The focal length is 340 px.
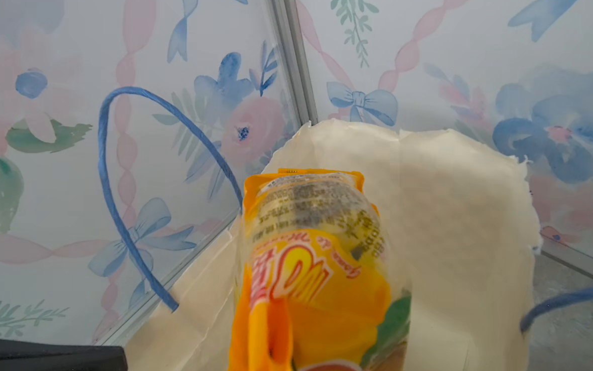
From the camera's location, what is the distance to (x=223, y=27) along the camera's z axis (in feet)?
1.646

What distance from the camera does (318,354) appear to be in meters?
0.088

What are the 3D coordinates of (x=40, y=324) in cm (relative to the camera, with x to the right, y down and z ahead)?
(-36.2, 18.2, 45.6)

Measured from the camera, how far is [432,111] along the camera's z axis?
0.501 meters

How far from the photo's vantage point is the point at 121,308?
55.4cm

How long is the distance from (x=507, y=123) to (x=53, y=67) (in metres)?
0.540

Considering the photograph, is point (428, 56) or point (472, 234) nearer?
point (472, 234)

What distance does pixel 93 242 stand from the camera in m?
0.471

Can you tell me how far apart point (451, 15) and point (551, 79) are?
12.2cm

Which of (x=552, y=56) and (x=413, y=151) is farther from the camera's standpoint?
(x=552, y=56)

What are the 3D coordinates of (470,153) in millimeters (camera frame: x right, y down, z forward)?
(117, -21, 239)

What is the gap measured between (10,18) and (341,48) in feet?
1.415

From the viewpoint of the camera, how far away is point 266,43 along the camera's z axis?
575 millimetres

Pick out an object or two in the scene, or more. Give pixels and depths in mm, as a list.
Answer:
- yellow mango candy packet (312, 269): 90 mm

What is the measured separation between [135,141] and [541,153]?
52.4 cm

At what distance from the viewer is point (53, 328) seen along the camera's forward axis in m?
0.472

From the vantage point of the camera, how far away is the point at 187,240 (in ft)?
2.009

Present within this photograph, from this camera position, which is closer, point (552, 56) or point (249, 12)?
point (552, 56)
